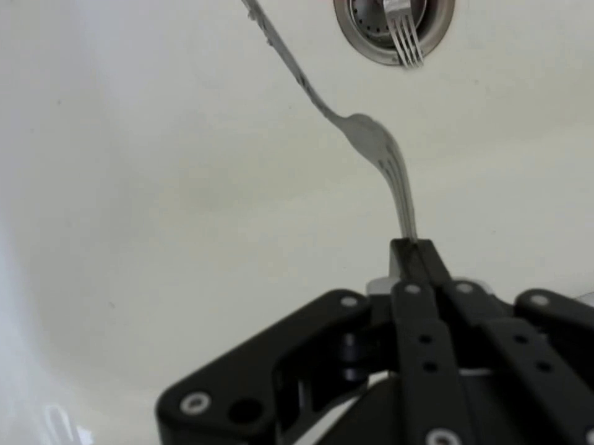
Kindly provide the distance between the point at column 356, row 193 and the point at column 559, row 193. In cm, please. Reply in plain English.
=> Estimated: 21.8 cm.
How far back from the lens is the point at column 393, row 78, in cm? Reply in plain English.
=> Its depth is about 41.0 cm.
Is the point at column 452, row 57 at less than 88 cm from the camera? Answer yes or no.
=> yes
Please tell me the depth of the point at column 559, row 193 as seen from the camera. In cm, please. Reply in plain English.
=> Its depth is about 45.0 cm.
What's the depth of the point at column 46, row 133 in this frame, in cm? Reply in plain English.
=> Maybe 36.7 cm.
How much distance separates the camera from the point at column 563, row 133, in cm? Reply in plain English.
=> Around 44.2 cm.
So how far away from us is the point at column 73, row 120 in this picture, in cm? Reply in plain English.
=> It's 36.9 cm away.
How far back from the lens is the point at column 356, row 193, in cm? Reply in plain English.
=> Somewhere near 42.1 cm.
